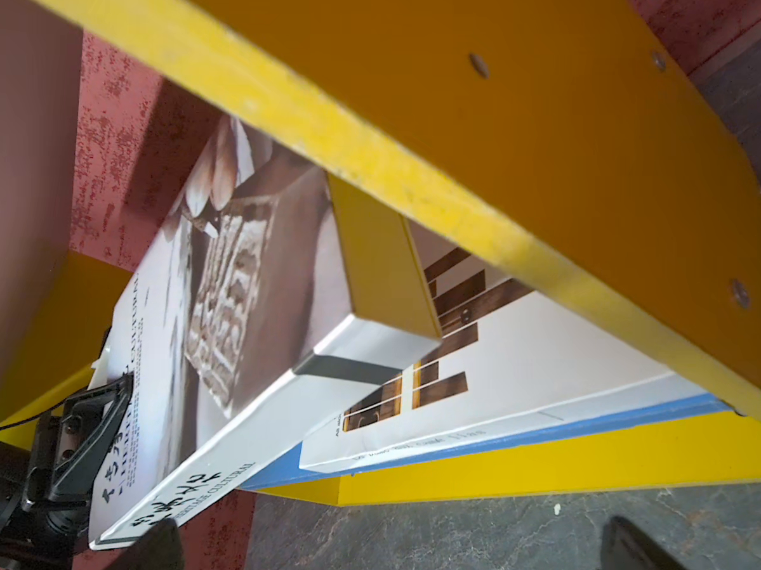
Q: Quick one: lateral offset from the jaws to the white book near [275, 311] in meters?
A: left 0.038 meters
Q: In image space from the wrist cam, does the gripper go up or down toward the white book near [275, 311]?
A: up
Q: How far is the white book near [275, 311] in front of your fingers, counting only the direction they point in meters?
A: approximately 0.067 meters
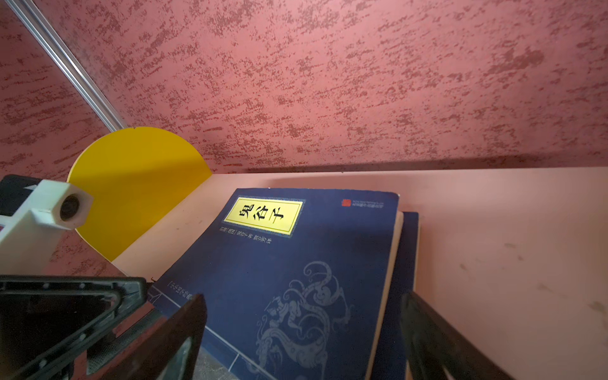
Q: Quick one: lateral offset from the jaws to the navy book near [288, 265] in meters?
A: left 0.010 meters
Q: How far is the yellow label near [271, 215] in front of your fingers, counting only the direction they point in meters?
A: approximately 0.105 meters
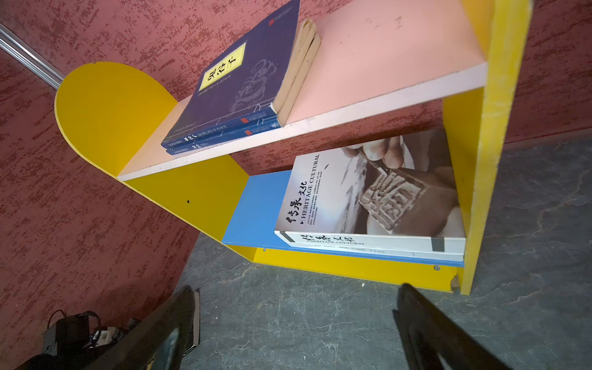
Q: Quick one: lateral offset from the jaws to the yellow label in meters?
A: left 0.076 meters
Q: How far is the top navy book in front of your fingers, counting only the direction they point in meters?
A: approximately 0.172 meters
